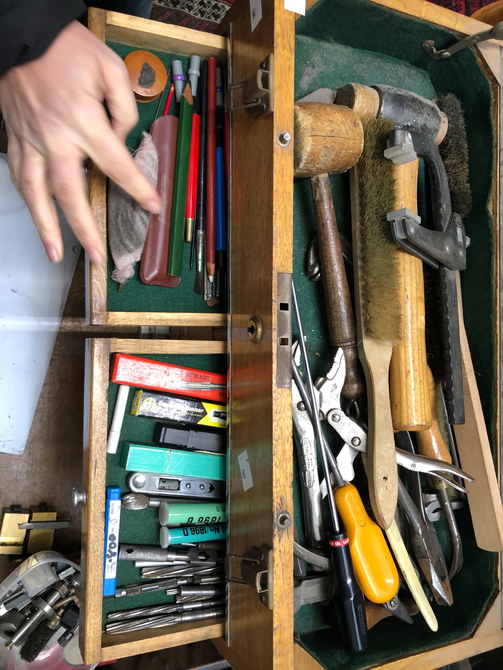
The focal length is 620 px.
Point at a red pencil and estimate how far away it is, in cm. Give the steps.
Position in the image: (210, 171)
Edges: (210, 58), (210, 279)
Span in the image = 279 - 58 = 221 px
Actual span: about 17.8 cm
Depth = focal length * actual span / span in the image = 620 * 17.8 / 221 = 49.9 cm
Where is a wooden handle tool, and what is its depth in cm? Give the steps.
Position in the image: (377, 390)
Edges: (354, 169), (387, 527)
Span in the image = sqrt((387 - 354)^2 + (527 - 169)^2) = 360 px
Actual span: about 28.6 cm
Depth = focal length * actual span / span in the image = 620 * 28.6 / 360 = 49.3 cm
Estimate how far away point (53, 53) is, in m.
0.329
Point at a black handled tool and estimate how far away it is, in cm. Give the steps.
Position in the image: (338, 539)
Edges: (292, 279), (359, 649)
Span in the image = sqrt((359 - 292)^2 + (649 - 279)^2) = 376 px
Actual span: about 29.4 cm
Depth = focal length * actual span / span in the image = 620 * 29.4 / 376 = 48.5 cm
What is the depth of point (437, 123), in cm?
52.7
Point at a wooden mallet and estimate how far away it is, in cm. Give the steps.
Position in the image: (320, 161)
Edges: (320, 102), (348, 398)
Span in the image = sqrt((348 - 320)^2 + (398 - 102)^2) = 297 px
Actual span: about 23.1 cm
Depth = focal length * actual span / span in the image = 620 * 23.1 / 297 = 48.2 cm
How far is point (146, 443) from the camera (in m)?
0.495
